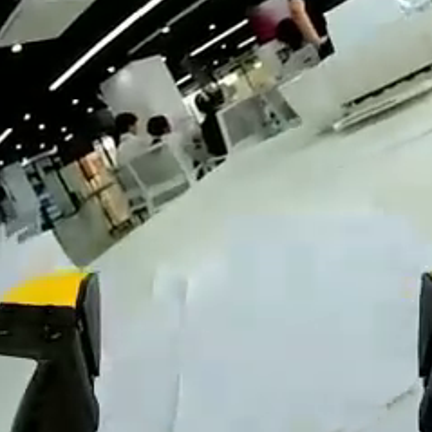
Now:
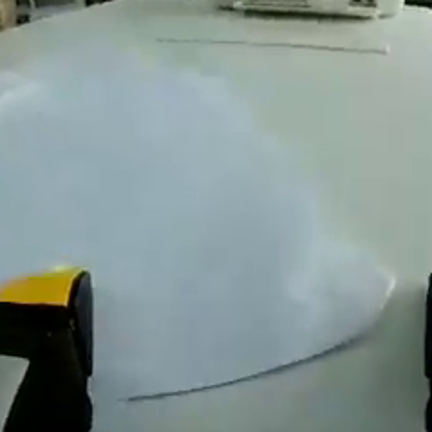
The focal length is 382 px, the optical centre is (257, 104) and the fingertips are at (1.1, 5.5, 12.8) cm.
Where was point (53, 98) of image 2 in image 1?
[231, 268]
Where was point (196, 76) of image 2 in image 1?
[339, 206]
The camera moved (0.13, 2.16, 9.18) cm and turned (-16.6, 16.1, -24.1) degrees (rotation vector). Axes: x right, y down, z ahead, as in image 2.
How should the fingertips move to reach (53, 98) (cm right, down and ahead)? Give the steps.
Match in image 1: (231, 268)
Lens distortion: too large to triangulate
Depth by eye: about 28.9 cm
Right of the camera: about -17.2 cm
Down from the camera: about -0.5 cm
Offset = (right, down, depth) - fingertips = (-17.2, -0.5, 28.9) - (1.1, 5.5, 12.8) = (-18.3, -6.0, 16.1) cm
Between the fingers? no
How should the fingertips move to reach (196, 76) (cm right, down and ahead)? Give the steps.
Match in image 1: (339, 206)
Lens distortion: too large to triangulate
Depth by eye: about 34.0 cm
Right of the camera: about -5.6 cm
Down from the camera: about -2.5 cm
Offset = (right, down, depth) - fingertips = (-5.6, -2.5, 34.0) - (1.1, 5.5, 12.8) = (-6.7, -8.0, 21.2) cm
Between the fingers? no
